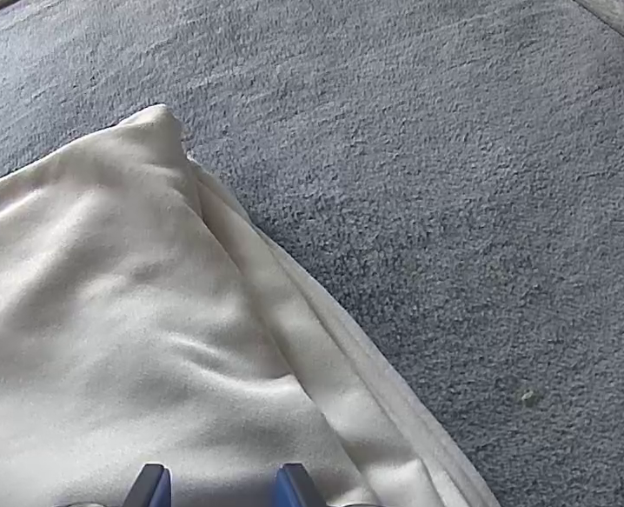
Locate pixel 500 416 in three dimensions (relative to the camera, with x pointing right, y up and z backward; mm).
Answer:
(60, -49, -194)

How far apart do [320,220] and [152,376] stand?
106 mm

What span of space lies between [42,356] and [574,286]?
189 millimetres

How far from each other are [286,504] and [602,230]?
181 millimetres

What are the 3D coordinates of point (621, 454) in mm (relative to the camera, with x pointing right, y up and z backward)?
(96, -57, -175)

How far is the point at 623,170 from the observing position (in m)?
0.26

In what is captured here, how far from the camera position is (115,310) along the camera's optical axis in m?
0.22

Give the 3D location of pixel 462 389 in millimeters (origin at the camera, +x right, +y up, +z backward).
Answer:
(49, -42, -203)

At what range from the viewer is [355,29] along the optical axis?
1.275 ft

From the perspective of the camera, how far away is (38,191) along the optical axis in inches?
10.89

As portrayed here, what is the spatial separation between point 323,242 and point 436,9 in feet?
0.70

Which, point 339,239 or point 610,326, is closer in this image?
point 610,326

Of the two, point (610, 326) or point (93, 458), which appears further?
point (610, 326)

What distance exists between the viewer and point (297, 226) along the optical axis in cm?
27.1

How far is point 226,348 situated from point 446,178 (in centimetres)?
12.8

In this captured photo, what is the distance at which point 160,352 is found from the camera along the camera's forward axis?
0.654ft

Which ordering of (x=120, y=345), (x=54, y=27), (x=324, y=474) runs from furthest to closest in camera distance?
(x=54, y=27) > (x=120, y=345) > (x=324, y=474)

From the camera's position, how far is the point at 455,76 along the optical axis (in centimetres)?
32.9

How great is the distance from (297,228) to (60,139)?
183 mm

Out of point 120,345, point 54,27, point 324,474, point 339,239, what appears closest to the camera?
point 324,474

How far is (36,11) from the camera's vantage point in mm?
580

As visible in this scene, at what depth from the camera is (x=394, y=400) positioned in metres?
0.19

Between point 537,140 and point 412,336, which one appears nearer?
point 412,336
